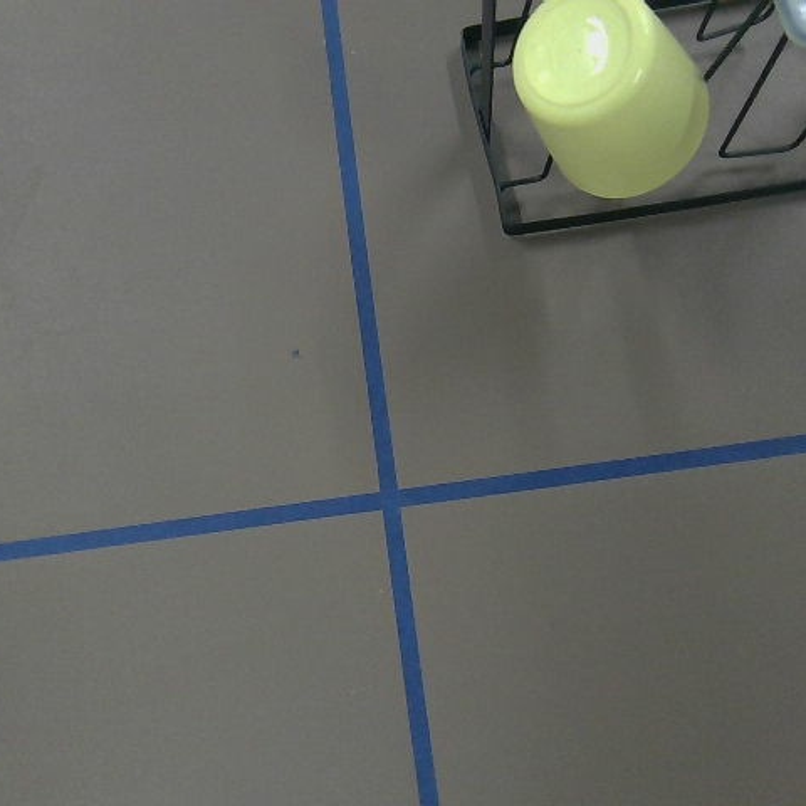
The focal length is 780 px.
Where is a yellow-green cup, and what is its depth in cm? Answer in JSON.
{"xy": [613, 93], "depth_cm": 29.8}
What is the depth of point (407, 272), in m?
0.46
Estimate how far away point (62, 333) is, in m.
0.47
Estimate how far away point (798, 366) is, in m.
0.44
